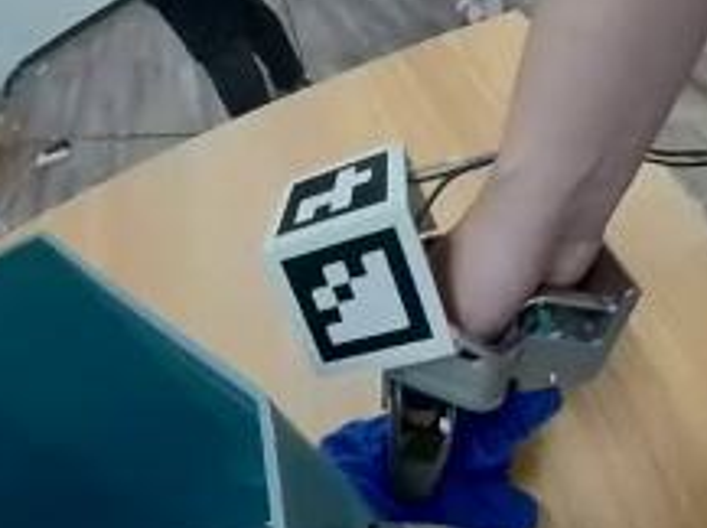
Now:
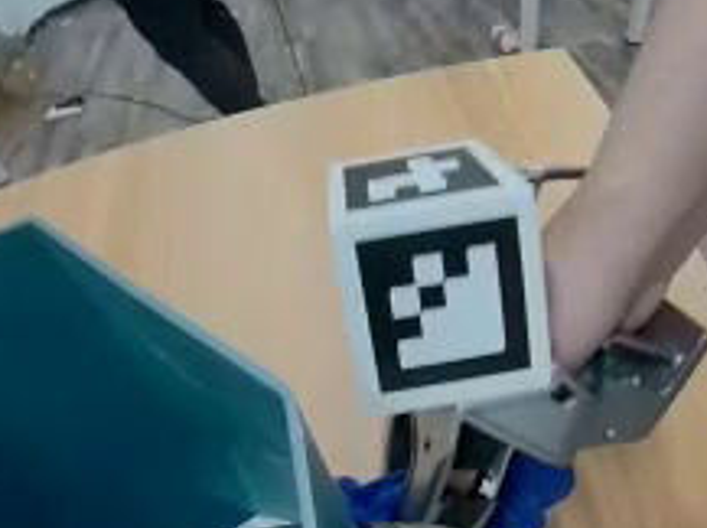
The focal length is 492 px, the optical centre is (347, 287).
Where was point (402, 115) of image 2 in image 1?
[369, 103]
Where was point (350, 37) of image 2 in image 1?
[318, 35]
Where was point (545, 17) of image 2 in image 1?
out of view
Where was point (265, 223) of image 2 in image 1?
[250, 228]
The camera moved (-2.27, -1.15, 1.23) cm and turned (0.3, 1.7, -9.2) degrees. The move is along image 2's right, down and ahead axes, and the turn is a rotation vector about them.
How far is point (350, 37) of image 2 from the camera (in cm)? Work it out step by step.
Same point in image 1: (318, 35)
Lens distortion: too large to triangulate
Depth ≈ 221.5 cm
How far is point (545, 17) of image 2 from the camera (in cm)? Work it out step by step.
Same point in image 1: out of view, so can't triangulate
Depth ≈ 202.7 cm
